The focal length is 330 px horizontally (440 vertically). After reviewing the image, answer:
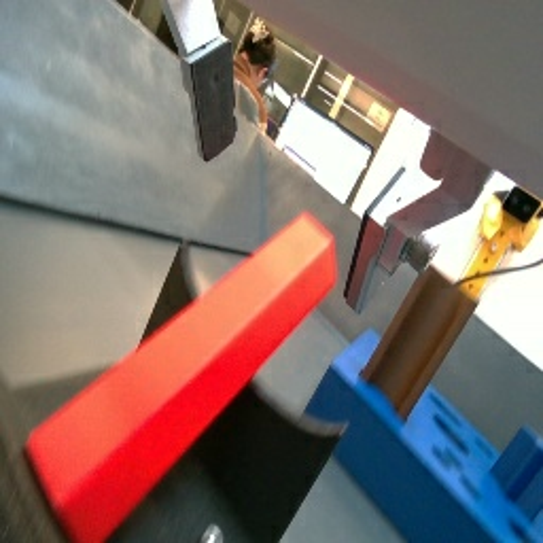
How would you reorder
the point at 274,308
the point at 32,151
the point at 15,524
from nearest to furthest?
the point at 15,524 < the point at 274,308 < the point at 32,151

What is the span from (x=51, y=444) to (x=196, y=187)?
385mm

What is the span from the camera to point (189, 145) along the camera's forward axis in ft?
1.536

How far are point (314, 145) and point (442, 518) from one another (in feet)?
9.355

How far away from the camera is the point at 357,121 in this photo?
282.4 cm

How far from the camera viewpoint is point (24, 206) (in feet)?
0.893

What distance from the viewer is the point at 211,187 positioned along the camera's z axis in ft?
1.641

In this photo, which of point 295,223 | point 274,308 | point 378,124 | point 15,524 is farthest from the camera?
point 378,124

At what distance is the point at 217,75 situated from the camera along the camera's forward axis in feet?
0.473

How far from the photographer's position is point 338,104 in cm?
288.4

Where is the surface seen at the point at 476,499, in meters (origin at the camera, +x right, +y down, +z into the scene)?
(0.170, 0.138, 0.264)

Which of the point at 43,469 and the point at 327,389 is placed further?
the point at 327,389

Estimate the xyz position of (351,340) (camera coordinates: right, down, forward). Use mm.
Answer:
(146, 88, 564)

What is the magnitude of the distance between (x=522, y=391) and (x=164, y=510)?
0.523 metres

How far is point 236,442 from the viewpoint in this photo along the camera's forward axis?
17.4cm

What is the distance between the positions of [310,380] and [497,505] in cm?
18.2

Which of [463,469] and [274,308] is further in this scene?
[463,469]

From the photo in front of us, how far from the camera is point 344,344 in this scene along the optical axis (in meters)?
0.540

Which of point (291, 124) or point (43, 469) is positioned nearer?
point (43, 469)

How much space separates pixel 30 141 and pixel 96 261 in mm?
94

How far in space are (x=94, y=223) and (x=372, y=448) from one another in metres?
0.301

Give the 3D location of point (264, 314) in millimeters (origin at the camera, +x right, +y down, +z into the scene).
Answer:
(-1, 15, 154)

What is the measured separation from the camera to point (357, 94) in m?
2.826
